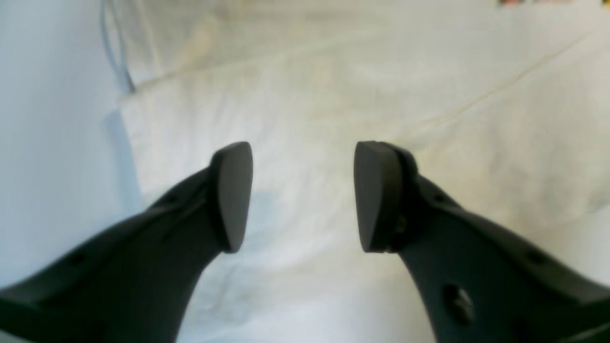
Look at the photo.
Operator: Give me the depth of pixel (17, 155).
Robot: Approximately 17.3 centimetres
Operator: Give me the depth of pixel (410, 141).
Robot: Approximately 17.9 centimetres
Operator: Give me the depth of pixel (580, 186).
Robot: Approximately 18.4 centimetres
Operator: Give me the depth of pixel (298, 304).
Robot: Approximately 17.6 centimetres
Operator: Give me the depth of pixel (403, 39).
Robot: Approximately 17.8 centimetres
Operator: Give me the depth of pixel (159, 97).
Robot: Approximately 17.5 centimetres
